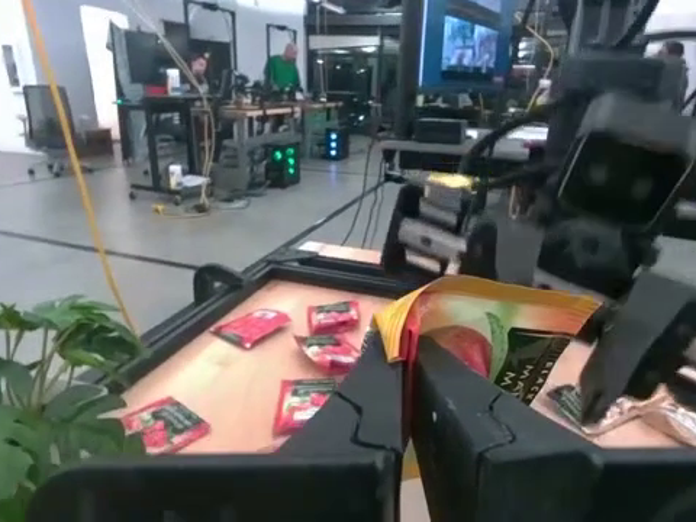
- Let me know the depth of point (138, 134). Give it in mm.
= 4830
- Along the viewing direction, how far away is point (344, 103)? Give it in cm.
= 543.6
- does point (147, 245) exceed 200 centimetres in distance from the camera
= yes
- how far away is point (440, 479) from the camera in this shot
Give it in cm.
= 7.6
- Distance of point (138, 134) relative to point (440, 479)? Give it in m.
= 5.392
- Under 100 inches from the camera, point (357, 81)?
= no
